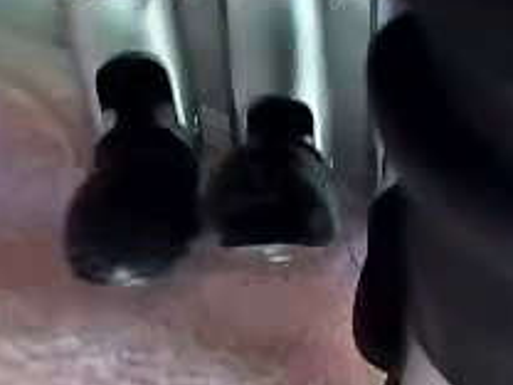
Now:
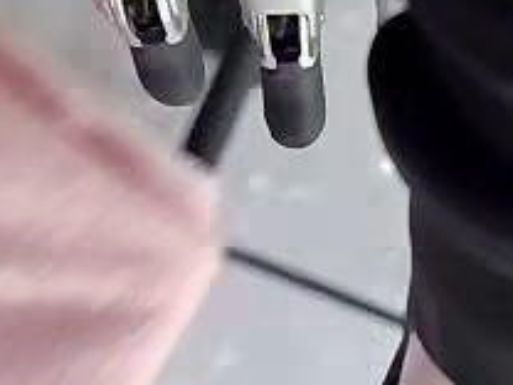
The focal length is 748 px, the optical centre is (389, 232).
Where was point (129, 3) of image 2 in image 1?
moved
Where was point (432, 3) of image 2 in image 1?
on the gripper
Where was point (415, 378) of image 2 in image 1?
on the gripper
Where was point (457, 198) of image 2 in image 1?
on the gripper
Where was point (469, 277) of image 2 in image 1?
on the gripper
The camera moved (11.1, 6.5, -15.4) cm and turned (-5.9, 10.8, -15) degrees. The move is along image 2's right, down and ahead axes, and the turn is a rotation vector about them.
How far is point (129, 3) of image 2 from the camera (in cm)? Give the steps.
Match in image 1: it moved, so can't triangulate
Depth by eye ≈ 14.8 cm
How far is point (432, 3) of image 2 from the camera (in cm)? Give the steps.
Match in image 1: it moves with the camera, so can't triangulate
Depth by eye ≈ 6.1 cm
